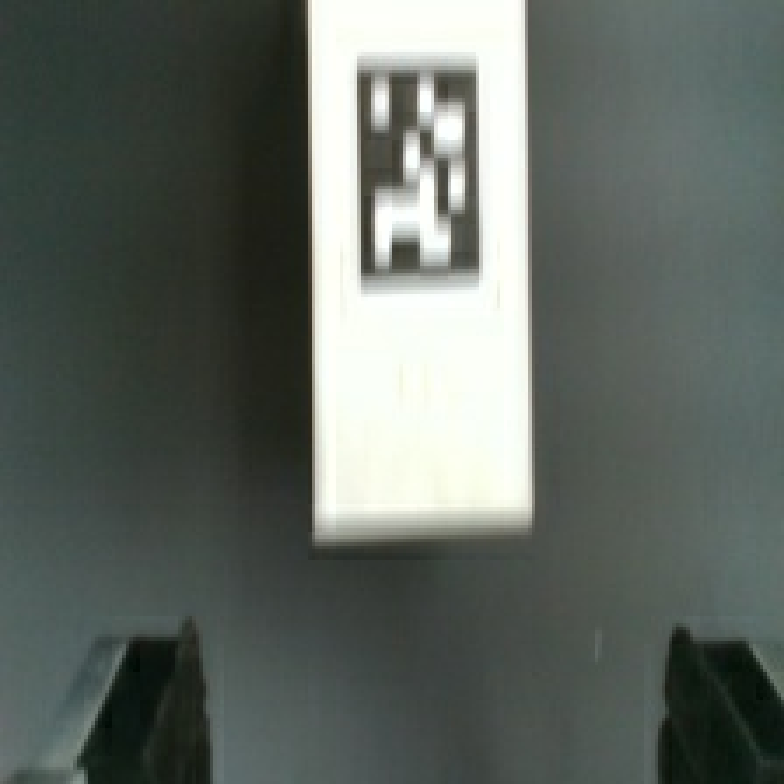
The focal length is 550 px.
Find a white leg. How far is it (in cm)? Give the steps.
Pixel: (421, 309)
Edge pixels: (314, 273), (531, 271)
Span in pixels = √((531 - 314)² + (273 - 271)²) = 217 px
Real span ≈ 3.5 cm
Distance = focal length × real span / span in pixels = 550 × 3.5 / 217 = 8.9 cm
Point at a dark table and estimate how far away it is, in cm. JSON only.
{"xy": [124, 316], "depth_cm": 11.9}
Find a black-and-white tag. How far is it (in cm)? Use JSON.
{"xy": [421, 169], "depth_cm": 8.9}
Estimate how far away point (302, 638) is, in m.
0.120
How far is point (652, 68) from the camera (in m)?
0.128
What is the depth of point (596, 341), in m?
0.126
